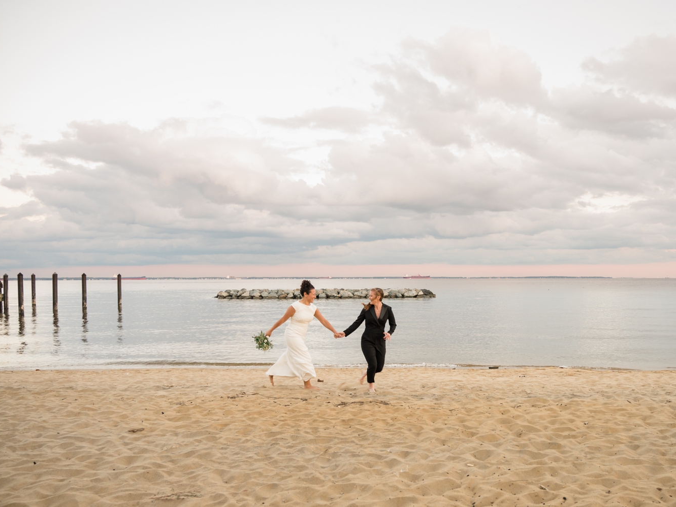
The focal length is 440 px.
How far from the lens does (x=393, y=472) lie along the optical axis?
5016 millimetres

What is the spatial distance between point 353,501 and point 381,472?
73 centimetres

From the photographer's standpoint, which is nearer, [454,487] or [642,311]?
[454,487]

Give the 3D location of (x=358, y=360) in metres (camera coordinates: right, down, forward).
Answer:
(0.84, 4.35, 17.58)

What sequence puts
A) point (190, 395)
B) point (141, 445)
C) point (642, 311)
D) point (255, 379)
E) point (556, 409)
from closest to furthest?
point (141, 445) < point (556, 409) < point (190, 395) < point (255, 379) < point (642, 311)

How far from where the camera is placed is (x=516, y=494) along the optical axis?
174 inches

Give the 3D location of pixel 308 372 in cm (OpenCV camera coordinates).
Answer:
(-64, 259, 950)

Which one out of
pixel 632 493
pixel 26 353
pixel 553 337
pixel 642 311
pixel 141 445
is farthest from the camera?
pixel 642 311

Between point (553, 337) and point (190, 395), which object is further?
point (553, 337)

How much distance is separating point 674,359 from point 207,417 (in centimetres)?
1924

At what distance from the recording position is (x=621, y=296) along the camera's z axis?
69923 millimetres

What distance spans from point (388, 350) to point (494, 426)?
1345cm

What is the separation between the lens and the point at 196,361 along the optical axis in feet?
57.8

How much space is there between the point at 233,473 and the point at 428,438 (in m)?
2.73

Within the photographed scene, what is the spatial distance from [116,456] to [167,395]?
12.7ft

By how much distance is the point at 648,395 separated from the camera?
29.4ft

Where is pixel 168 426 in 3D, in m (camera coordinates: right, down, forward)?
(-2.66, 2.73, 6.87)

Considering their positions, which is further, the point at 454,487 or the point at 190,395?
the point at 190,395

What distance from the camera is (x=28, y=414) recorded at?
7524 millimetres

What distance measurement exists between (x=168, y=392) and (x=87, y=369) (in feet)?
24.6

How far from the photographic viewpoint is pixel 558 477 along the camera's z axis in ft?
15.7

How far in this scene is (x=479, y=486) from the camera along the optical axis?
4.60m

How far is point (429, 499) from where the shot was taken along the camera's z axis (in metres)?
4.36
